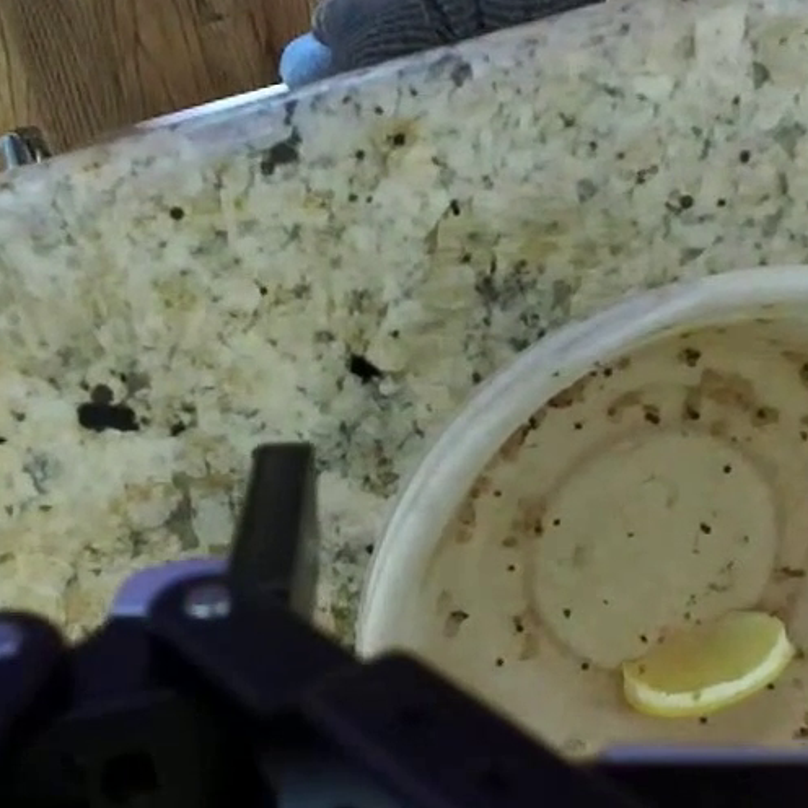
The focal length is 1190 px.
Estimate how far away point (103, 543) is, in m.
0.368
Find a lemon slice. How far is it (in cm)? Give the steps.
Pixel: (714, 665)
Opposite edges: (627, 698), (788, 637)
Span in pixels = √((788 - 627)² + (698 - 637)²) = 172 px
True span ≈ 5.5 cm
Depth = focal length × true span / span in pixels = 1190 × 5.5 / 172 = 38.1 cm
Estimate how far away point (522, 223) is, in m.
0.361
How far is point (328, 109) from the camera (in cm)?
34.6
